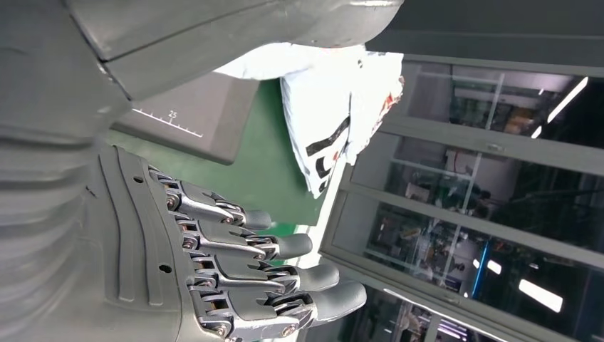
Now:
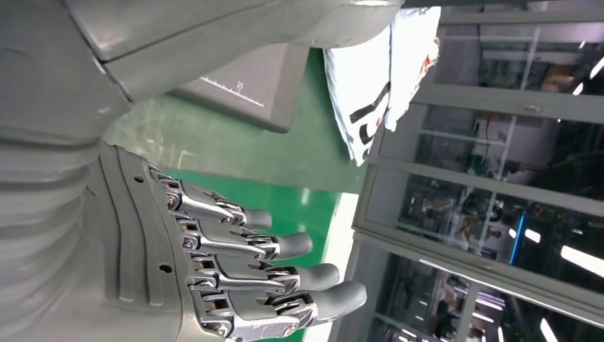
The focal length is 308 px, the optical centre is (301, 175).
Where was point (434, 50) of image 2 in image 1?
[398, 89]
